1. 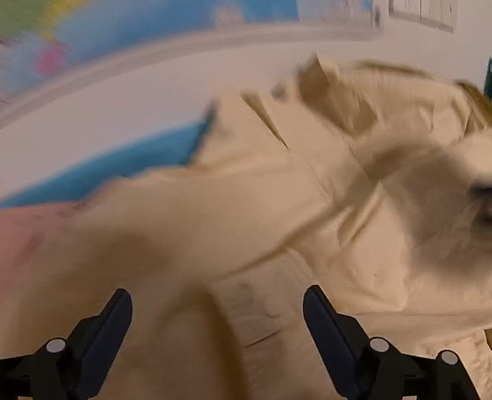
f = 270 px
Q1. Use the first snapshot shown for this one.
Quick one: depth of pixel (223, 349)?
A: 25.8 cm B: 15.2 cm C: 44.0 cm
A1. B: 15.2 cm

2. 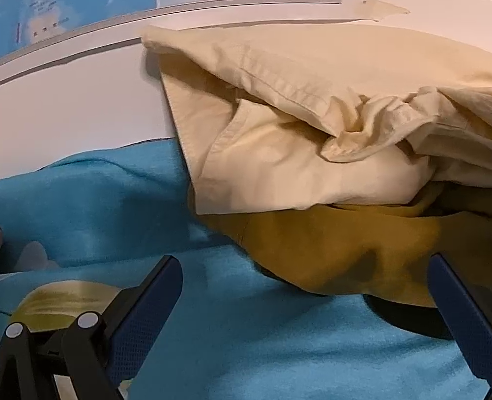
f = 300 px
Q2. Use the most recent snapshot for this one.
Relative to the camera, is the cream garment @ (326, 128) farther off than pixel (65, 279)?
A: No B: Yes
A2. A: No

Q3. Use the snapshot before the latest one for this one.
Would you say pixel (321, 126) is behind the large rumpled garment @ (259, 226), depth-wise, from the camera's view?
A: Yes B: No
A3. A: Yes

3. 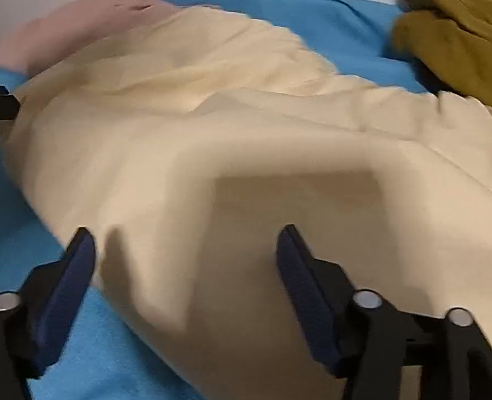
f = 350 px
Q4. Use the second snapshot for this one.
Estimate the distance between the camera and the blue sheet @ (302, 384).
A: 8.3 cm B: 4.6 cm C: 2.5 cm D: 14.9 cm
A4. D: 14.9 cm

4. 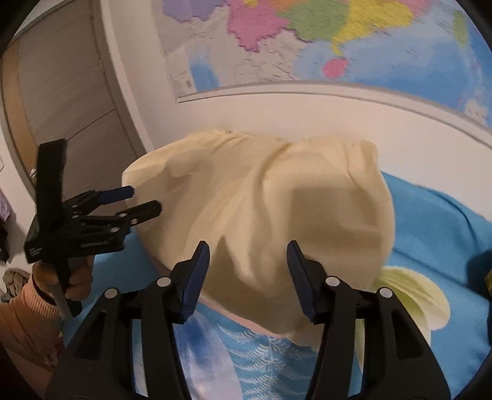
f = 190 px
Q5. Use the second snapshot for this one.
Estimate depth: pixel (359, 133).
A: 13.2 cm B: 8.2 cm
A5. A: 13.2 cm

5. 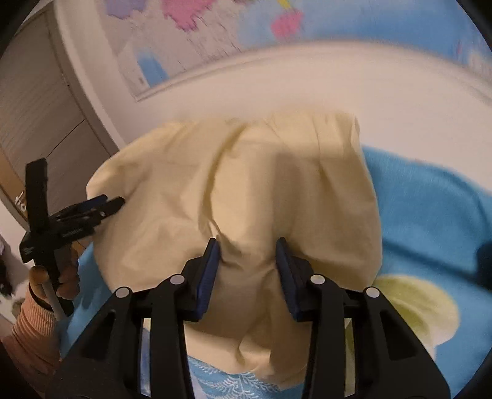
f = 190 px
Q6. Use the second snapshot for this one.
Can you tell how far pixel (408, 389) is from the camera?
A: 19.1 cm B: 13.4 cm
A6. B: 13.4 cm

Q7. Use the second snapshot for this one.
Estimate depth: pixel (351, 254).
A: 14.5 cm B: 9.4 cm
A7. A: 14.5 cm

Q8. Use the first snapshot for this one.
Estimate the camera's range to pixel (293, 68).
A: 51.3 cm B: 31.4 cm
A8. B: 31.4 cm

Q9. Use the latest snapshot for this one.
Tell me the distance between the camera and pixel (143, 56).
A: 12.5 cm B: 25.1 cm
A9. B: 25.1 cm

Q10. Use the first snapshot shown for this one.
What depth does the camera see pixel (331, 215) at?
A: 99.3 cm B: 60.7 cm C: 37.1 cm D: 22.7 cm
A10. D: 22.7 cm

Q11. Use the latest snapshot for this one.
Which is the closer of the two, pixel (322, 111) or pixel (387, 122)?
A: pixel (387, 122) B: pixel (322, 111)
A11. A: pixel (387, 122)

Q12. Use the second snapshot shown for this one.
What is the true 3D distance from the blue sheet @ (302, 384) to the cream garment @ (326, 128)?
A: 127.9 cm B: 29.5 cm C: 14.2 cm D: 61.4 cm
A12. C: 14.2 cm

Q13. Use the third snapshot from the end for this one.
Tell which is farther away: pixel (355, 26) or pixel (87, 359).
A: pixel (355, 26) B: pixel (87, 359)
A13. A: pixel (355, 26)

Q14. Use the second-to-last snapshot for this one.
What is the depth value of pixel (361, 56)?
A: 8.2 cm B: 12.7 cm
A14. B: 12.7 cm

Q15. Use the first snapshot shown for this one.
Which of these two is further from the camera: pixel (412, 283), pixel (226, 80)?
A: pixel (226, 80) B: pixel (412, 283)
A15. A: pixel (226, 80)

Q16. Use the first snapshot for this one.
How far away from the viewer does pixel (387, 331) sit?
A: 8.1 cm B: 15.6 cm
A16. B: 15.6 cm

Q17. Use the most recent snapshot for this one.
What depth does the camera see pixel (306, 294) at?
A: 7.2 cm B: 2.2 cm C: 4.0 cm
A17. A: 7.2 cm

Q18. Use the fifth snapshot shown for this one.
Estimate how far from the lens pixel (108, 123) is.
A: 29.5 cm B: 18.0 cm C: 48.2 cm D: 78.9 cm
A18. D: 78.9 cm

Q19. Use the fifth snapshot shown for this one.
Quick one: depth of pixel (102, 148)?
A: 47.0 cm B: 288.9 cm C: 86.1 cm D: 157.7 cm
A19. C: 86.1 cm

